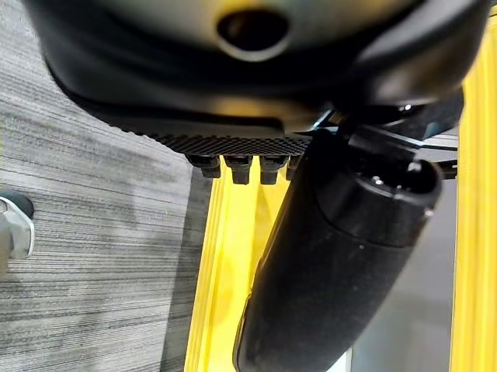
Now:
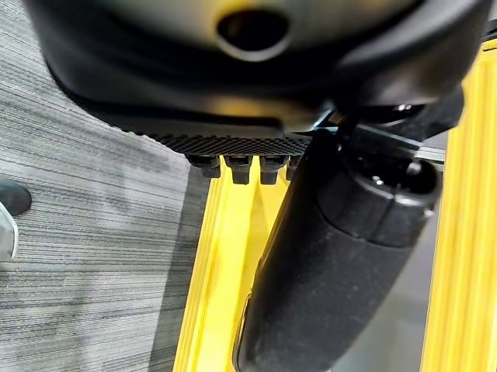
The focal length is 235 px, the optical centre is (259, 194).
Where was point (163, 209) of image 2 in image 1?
[167, 215]
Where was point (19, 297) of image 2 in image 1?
[24, 308]
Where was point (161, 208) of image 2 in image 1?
[165, 213]
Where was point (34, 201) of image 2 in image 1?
[36, 210]
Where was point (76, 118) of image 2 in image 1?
[76, 127]
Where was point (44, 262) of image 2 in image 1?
[48, 272]
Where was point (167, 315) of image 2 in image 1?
[175, 323]
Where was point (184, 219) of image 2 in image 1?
[188, 224]
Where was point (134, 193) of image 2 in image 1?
[137, 199]
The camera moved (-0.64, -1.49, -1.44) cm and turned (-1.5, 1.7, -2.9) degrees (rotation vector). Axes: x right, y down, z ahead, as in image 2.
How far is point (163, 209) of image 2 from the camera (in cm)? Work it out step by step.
Match in image 1: (167, 215)
Lens distortion: small
With the camera's turn undone = (167, 215) rotated by (1.5, -1.7, 2.9) degrees = (158, 204)
Parallax in x = 158 - 163 = -5 px, too small to triangulate
Depth: about 57.6 cm
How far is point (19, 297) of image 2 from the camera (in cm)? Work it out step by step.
Match in image 1: (24, 308)
Lens distortion: small
With the camera's turn undone = (24, 308) rotated by (1.5, -1.7, 2.9) degrees = (7, 292)
Parallax in x = 7 - 19 = -12 px
Pixels from centre = 7 - 259 = -252 px
Depth = (focal length * move right - pixels from centre * move ahead) / parallax = (235 * (-0.64) - (-252) * (-1.44)) / (-12) = (-150.4 - 362.88) / (-12) = -513.28 / (-12) = 42.8 cm
